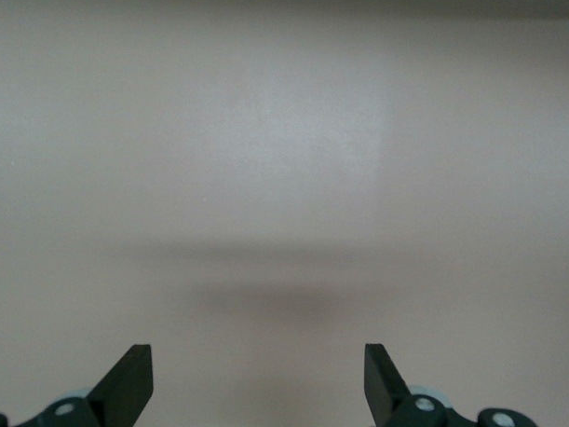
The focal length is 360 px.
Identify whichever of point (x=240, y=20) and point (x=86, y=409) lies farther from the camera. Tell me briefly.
Between point (x=240, y=20) and point (x=86, y=409), the object deeper in the scene is point (x=240, y=20).

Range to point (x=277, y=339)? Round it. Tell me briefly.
Relative to the camera, point (x=277, y=339) sits at a depth of 60 centimetres.

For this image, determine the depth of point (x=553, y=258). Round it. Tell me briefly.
Looking through the camera, point (x=553, y=258) is about 58 centimetres away.

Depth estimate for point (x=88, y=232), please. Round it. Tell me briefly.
Seen from the camera, point (x=88, y=232) lies at a depth of 58 centimetres.

